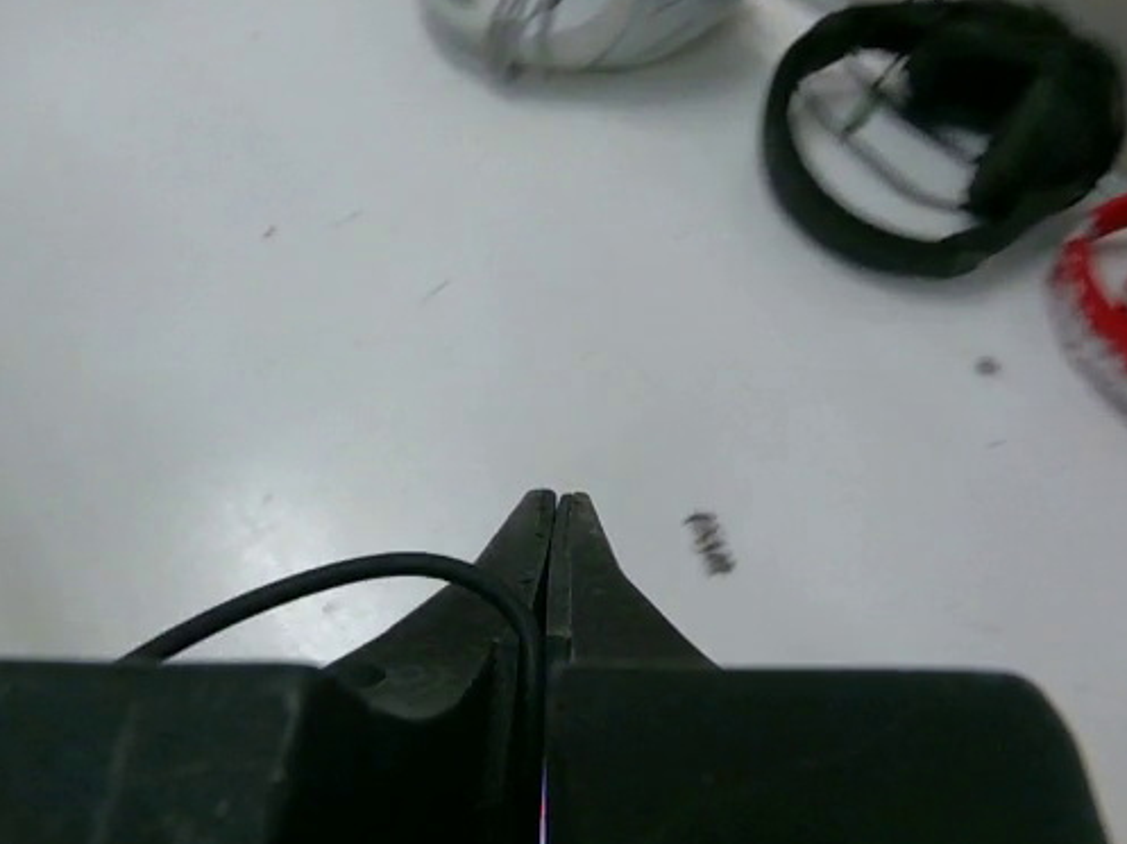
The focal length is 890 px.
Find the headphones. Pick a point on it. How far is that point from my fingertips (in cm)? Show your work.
Where the fingertips would meet: pixel (556, 514), depth ≈ 14.9 cm
Headphones: pixel (996, 66), depth ≈ 44.9 cm
Ahead = object depth - fingertip depth = 44.9 - 14.9 = 30.0 cm
Right of the fingertips ≈ 21.2 cm
Down from the fingertips ≈ -18.8 cm
Straight-line distance = √(ahead² + right² + down²) = √(30.0² + 21.2² + (-18.8)²) = 41.3 cm
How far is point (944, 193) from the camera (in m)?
0.48
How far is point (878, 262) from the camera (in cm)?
43.4
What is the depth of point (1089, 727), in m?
0.33
